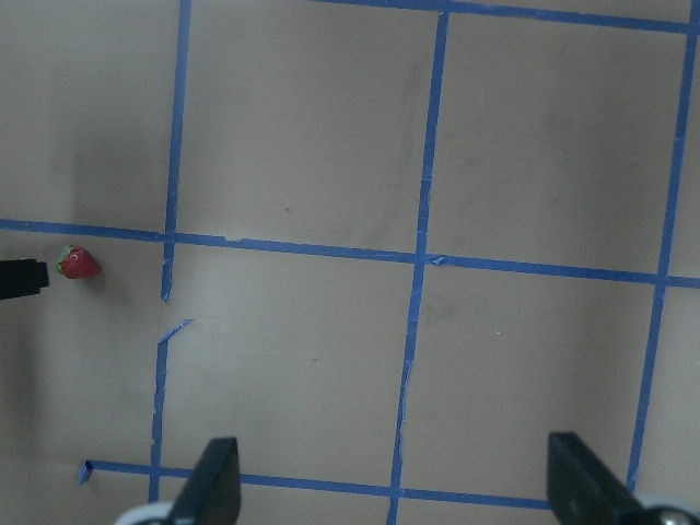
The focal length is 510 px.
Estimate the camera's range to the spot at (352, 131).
Approximately 482 mm.

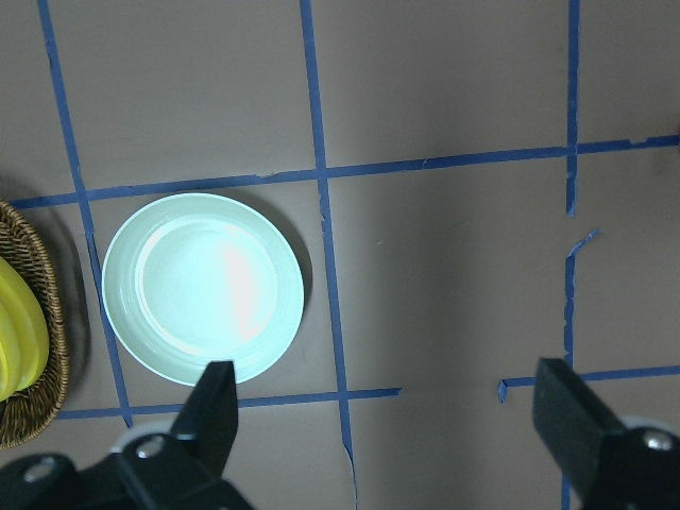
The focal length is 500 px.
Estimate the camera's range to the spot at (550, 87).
Approximately 459 mm.

